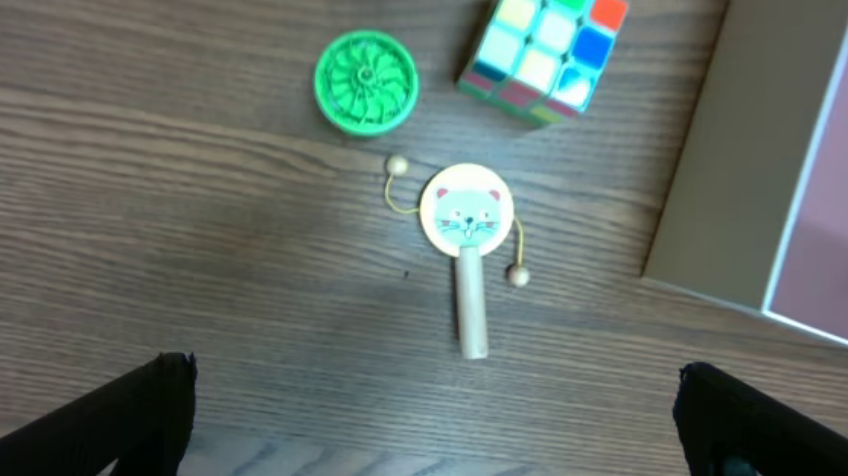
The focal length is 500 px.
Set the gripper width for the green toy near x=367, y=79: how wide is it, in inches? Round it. Around 2 in
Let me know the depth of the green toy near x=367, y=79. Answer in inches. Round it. Around 9 in
